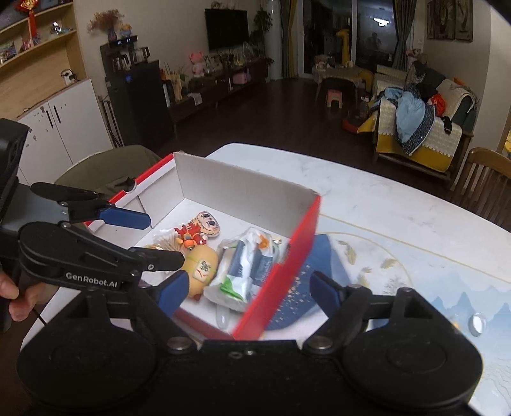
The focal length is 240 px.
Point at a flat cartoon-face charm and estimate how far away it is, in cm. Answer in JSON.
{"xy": [209, 224], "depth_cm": 39.0}
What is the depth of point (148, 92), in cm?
185.8
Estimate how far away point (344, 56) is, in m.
3.393
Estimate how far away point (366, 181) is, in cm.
49.1
